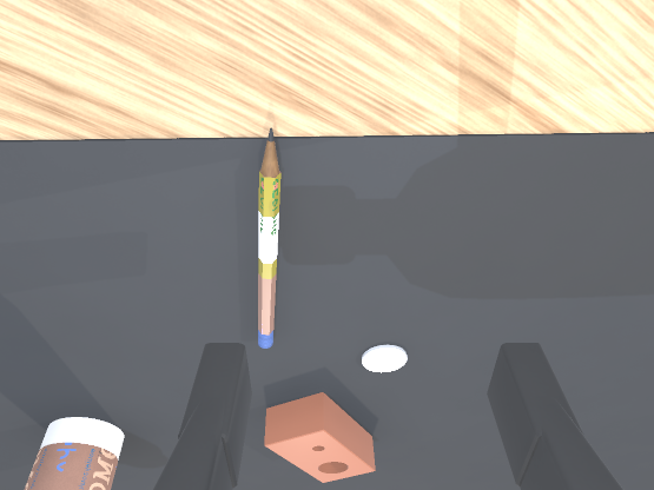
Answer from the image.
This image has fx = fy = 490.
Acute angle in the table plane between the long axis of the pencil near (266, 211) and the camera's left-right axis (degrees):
84
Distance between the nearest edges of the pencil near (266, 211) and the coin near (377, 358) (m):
0.047
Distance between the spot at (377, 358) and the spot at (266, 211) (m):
0.111
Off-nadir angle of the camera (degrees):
44
